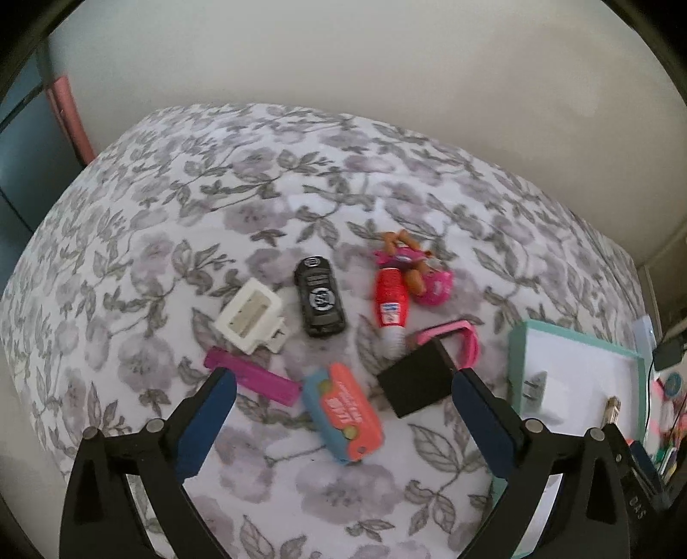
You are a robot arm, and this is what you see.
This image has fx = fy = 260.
<question>Please compute the straight-line distance between the red tube at (x=389, y=301) and the black key fob at (x=320, y=296). Measure in m.</question>
<answer>0.055 metres</answer>
<question>Estimate the distance between the camera and the pink toy at (x=425, y=274). Measure in m.</question>
<answer>0.207 metres</answer>
<question>Depth to the red tube at (x=389, y=301), please. Measure in m.</question>
<answer>0.208 metres</answer>
<question>The black box at (x=414, y=382) from the white cartridge at (x=251, y=318), distance, in m?</question>
<answer>0.126 metres</answer>
<question>Range to the black key fob at (x=320, y=296), in m?</question>
<answer>0.198 metres</answer>
<question>So how far away from us is the black box at (x=414, y=382) in this picture, in m?</question>
<answer>0.165 metres</answer>
